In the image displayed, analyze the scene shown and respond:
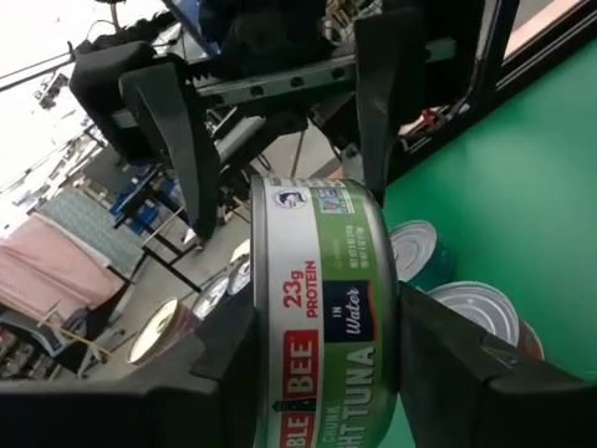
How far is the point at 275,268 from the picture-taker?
90mm

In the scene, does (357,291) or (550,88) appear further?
(550,88)

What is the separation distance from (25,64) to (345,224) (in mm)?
4278

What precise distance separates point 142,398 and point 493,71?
21.27 inches

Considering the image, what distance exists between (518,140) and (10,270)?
5.448 metres

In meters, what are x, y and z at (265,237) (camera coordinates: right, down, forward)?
(-0.008, 0.003, 0.094)

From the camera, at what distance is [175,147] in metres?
0.166

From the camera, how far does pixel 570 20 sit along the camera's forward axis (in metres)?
0.480

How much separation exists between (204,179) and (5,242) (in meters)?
5.552

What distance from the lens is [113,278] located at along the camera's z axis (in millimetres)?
5192

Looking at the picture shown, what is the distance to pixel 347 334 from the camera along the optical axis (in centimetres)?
8.8

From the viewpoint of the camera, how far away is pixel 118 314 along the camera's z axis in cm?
513.1

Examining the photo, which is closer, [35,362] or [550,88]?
[550,88]

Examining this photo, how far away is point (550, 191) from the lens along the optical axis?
348mm

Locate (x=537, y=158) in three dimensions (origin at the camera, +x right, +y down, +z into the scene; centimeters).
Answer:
(22.7, -6.2, 38.6)

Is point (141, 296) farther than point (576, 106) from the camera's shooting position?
Yes

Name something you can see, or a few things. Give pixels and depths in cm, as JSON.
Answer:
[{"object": "can", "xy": [423, 249], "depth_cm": 36.6}]

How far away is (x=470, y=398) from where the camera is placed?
62mm
